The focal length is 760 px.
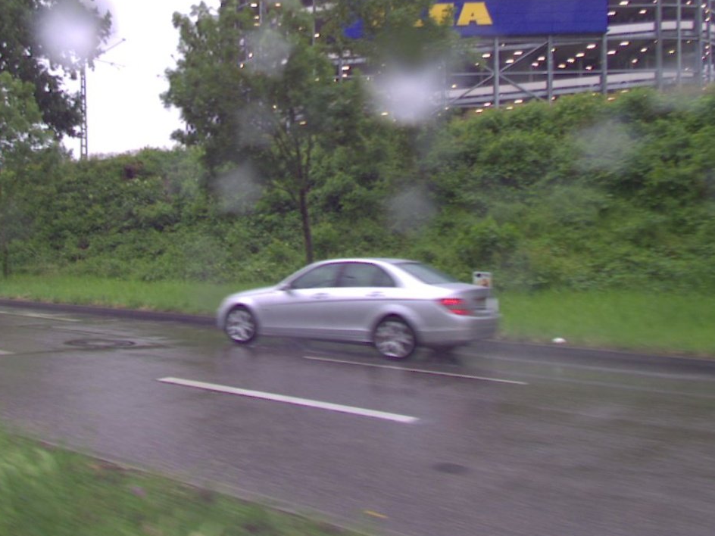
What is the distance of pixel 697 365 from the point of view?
450 inches

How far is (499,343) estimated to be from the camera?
33.4 feet

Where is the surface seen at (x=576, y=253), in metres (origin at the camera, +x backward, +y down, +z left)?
(-21.18, -0.39, -5.54)

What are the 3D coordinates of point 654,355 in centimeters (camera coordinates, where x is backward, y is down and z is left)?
(-1175, 118, -406)

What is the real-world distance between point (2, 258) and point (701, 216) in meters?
26.9

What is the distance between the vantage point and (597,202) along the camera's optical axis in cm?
2245

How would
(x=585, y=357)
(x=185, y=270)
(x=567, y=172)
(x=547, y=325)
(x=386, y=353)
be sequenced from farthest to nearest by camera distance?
(x=185, y=270) → (x=567, y=172) → (x=585, y=357) → (x=386, y=353) → (x=547, y=325)

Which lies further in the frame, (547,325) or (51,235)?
(51,235)

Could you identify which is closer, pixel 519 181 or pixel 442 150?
pixel 519 181

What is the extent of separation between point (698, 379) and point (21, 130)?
21444mm

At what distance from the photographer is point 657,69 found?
76367 mm

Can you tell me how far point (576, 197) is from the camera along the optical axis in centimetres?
2342

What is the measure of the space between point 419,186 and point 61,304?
13626 mm

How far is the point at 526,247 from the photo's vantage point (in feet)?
72.0

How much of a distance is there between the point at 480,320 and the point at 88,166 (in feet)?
119

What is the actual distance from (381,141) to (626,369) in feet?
27.9

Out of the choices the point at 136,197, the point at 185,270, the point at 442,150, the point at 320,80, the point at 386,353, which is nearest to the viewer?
the point at 386,353

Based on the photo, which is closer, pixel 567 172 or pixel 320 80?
pixel 320 80

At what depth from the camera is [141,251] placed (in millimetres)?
29307

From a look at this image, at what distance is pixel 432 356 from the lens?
416 inches

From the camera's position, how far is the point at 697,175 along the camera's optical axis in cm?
2209

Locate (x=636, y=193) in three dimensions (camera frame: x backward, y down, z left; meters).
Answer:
(-22.88, -2.06, -7.58)

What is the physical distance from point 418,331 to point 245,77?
10277 millimetres
